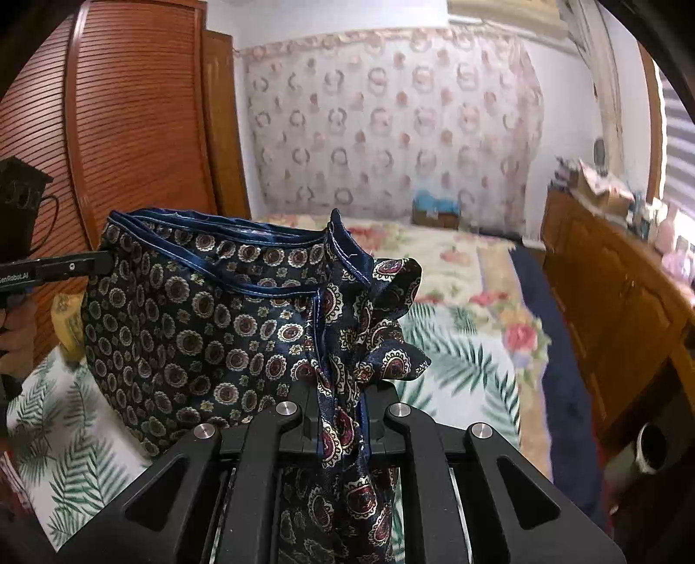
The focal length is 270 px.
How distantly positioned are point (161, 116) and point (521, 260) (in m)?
1.716

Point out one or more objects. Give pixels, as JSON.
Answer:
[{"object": "wooden wardrobe", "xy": [130, 113]}, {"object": "wooden cabinet", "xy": [617, 304]}, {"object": "garment", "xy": [196, 317]}]

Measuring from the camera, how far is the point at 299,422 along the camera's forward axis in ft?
0.249

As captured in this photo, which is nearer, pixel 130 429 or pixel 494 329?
pixel 130 429

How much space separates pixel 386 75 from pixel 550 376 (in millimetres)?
1962

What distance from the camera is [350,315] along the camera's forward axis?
115 mm

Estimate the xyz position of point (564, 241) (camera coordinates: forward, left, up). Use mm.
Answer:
(1261, -1452, 303)

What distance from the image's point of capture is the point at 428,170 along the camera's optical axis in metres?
1.719

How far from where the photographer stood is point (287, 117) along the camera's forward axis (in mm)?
1785

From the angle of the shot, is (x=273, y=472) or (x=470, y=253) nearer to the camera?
(x=273, y=472)

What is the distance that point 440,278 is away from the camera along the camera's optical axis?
89.9 cm

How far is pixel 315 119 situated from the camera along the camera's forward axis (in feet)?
5.738

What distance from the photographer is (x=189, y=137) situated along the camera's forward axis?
0.984 m

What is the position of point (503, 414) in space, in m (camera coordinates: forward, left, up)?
(0.194, -0.151, -0.117)

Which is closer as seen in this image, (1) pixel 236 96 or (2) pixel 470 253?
(2) pixel 470 253

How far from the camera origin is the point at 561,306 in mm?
1264

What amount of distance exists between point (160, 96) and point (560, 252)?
2400mm

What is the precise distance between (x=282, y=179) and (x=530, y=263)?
1.921m
